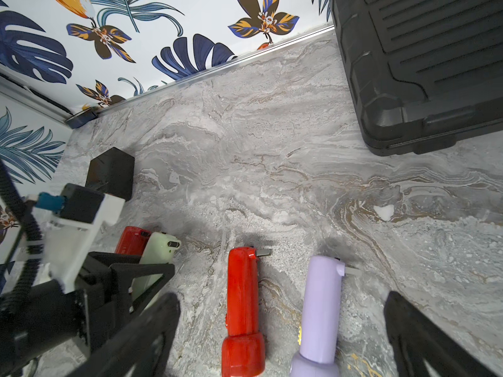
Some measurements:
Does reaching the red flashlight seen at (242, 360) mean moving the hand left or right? left
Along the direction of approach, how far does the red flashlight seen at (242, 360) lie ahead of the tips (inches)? around 2.3 inches
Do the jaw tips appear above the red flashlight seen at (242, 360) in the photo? yes
